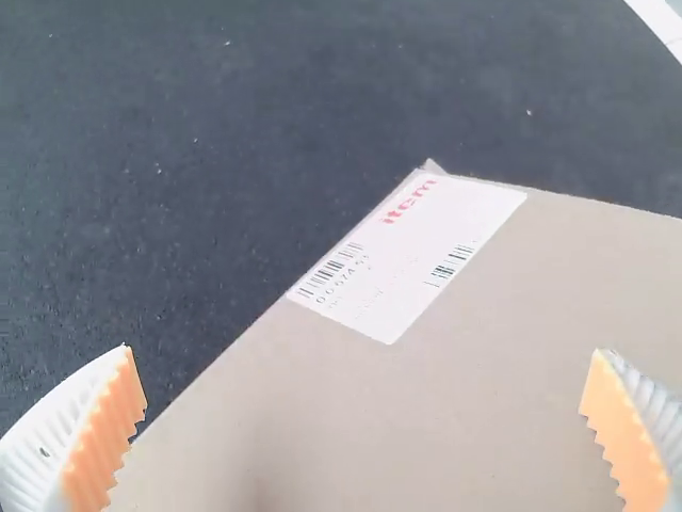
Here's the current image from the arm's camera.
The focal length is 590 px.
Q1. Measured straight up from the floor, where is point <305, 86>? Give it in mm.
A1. Relative to the floor, the height of point <305, 86> is 0 millimetres.

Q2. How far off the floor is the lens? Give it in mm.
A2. The camera is 255 millimetres above the floor.

